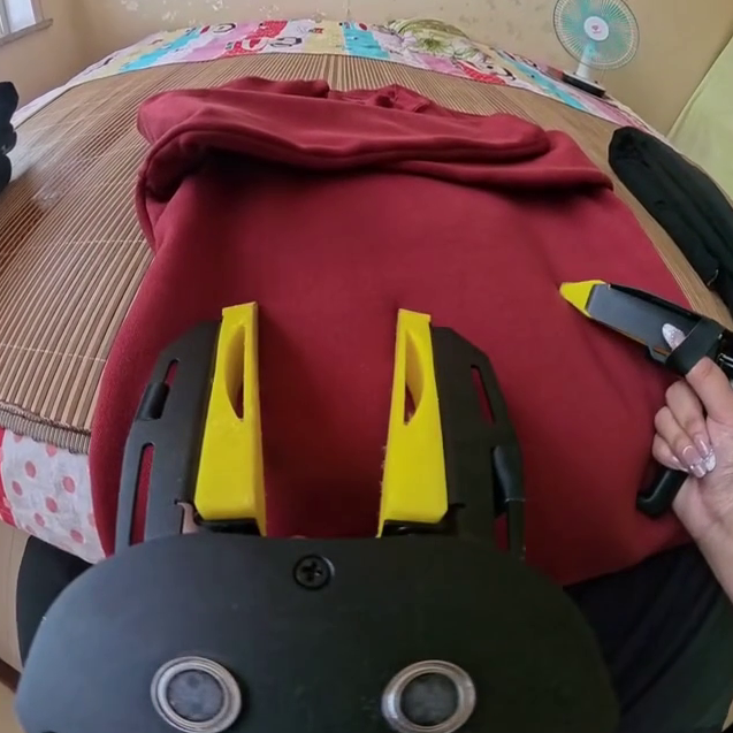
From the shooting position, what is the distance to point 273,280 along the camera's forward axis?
0.16 meters

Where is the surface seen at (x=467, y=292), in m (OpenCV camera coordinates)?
(0.057, -0.040, 0.173)

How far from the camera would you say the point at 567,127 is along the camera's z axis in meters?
0.45

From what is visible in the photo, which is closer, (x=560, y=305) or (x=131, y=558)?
(x=131, y=558)

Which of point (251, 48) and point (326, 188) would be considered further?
point (251, 48)

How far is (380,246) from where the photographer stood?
0.596ft

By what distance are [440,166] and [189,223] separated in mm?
191

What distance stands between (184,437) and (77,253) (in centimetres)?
20.1

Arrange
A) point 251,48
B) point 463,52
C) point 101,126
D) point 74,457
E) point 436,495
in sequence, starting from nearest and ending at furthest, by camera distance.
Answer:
point 436,495 → point 74,457 → point 101,126 → point 251,48 → point 463,52

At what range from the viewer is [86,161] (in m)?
0.22

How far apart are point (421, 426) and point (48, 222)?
0.33 m

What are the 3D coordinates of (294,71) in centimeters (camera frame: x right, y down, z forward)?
(-11.1, -49.9, 39.6)

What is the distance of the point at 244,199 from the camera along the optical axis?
184 mm

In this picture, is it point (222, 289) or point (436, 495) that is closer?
point (436, 495)

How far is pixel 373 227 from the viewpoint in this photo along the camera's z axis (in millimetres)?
188

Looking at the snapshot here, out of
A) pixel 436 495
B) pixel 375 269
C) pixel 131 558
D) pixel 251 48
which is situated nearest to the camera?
pixel 131 558

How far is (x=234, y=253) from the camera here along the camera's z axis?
0.16 m

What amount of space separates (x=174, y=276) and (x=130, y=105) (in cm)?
47.4

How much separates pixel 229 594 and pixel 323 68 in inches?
27.06

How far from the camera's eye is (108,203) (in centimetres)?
18.8

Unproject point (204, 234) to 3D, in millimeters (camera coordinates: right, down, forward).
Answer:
(-93, -75, 160)

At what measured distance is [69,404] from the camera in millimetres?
116

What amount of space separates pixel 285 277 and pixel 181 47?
1.06m
